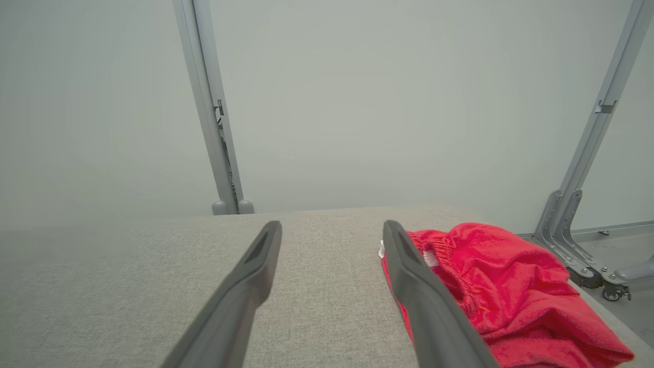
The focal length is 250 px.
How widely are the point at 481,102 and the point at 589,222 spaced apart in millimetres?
600

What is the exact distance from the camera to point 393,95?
23.96 inches

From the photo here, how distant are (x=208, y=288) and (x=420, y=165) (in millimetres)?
619

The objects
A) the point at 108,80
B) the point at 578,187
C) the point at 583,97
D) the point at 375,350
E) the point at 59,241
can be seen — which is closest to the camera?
the point at 375,350

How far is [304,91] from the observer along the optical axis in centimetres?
59.3

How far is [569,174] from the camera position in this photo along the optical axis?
71.7cm

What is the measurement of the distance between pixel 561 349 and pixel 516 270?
61mm

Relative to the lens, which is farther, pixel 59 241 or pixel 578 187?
pixel 578 187

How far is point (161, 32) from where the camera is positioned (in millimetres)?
520

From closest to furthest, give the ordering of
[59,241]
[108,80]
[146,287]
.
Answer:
[146,287] → [59,241] → [108,80]

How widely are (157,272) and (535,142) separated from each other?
0.904m

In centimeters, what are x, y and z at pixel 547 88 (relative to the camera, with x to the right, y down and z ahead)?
(56.2, -29.6, 61.7)

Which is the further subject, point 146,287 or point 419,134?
point 419,134

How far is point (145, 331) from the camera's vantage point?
199mm

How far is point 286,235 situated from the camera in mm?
328

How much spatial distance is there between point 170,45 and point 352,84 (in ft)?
1.333

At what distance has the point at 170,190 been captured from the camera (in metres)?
0.678

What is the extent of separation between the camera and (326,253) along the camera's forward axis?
29.2 cm

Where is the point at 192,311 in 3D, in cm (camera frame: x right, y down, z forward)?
(-11.7, 9.3, 21.8)

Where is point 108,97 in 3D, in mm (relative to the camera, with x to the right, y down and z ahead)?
(-504, -247, 563)

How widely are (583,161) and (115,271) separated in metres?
1.066

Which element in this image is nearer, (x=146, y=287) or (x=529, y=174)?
(x=146, y=287)

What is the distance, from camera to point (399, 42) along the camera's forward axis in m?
0.558
